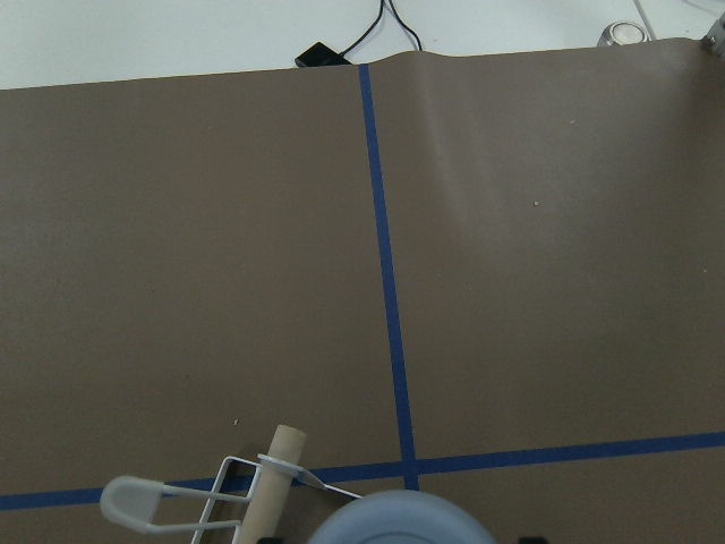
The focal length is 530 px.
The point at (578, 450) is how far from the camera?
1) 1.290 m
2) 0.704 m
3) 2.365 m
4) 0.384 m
4
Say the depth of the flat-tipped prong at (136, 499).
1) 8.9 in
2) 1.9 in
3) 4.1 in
1
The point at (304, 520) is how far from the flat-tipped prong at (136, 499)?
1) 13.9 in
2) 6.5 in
2
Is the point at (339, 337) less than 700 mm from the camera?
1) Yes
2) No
1
